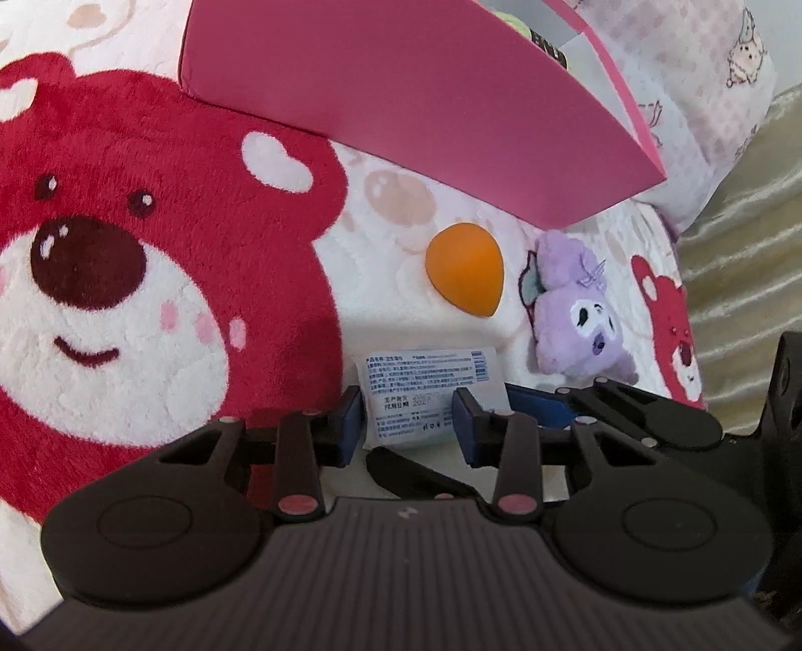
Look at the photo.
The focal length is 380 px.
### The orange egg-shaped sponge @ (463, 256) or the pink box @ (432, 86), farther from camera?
orange egg-shaped sponge

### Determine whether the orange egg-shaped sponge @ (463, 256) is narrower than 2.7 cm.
no

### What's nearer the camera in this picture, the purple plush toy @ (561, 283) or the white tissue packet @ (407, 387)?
white tissue packet

